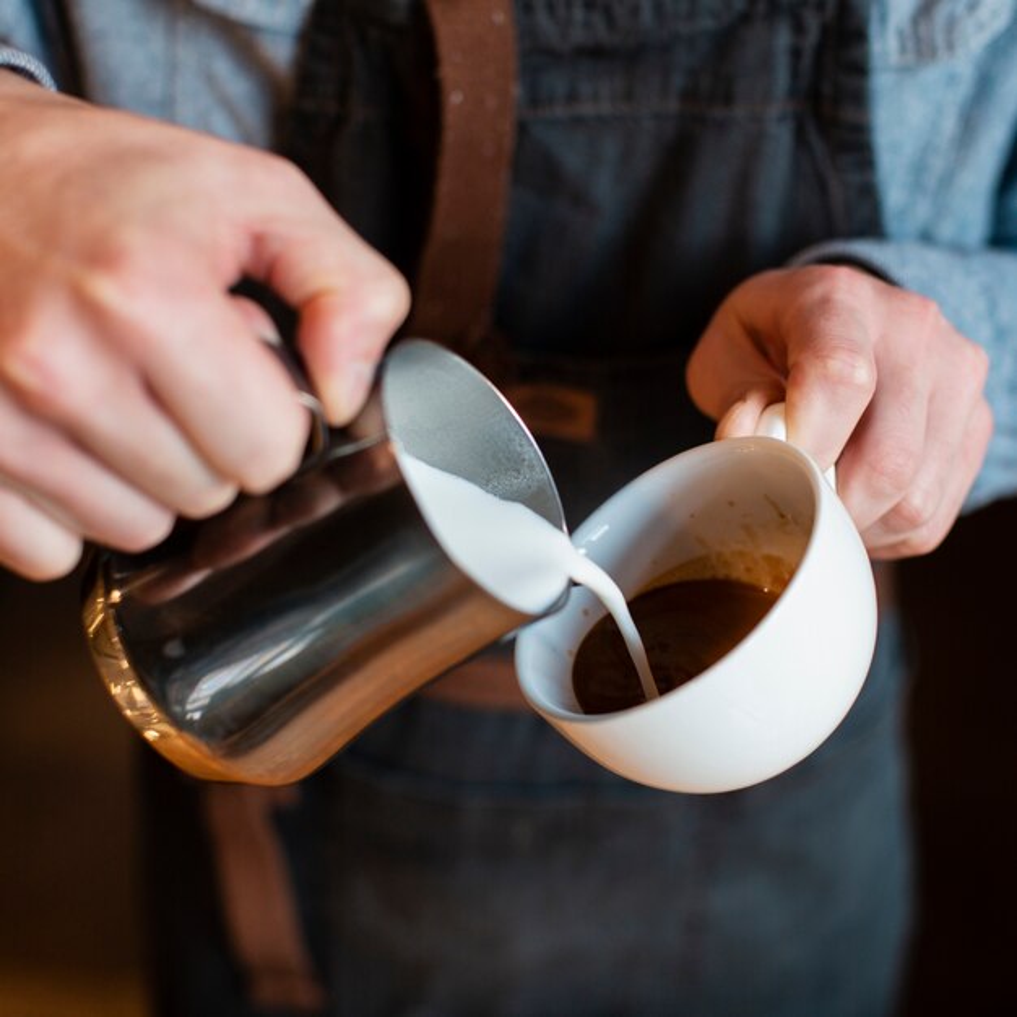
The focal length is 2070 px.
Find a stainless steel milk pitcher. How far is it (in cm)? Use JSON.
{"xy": [314, 587], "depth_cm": 48.7}
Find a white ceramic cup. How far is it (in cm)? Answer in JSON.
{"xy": [769, 665], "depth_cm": 48.7}
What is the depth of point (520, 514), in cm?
51.6
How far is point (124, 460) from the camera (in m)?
0.47
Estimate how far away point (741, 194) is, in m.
0.63
